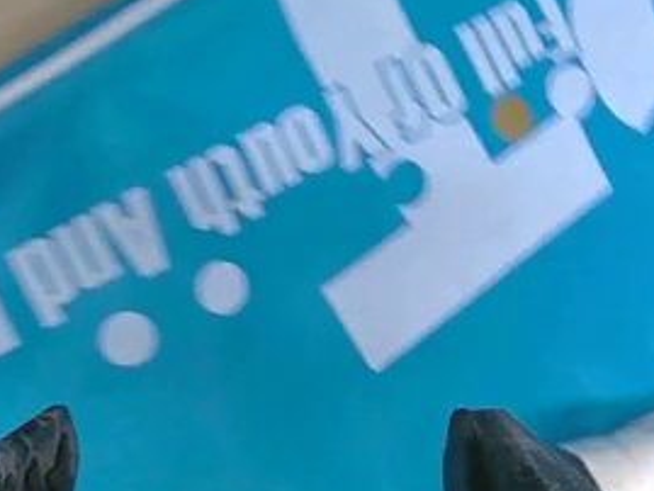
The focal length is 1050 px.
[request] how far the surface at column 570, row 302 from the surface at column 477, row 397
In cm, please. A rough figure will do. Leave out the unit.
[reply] 4
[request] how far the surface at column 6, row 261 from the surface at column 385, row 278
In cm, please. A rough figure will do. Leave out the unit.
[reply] 9
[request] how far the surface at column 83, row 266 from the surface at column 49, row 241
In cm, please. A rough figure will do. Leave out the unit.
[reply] 1
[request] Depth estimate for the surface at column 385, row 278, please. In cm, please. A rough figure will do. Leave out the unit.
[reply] 25
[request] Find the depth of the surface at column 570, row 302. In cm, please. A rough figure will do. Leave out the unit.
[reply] 27
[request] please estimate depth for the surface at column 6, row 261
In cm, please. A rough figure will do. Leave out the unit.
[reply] 22
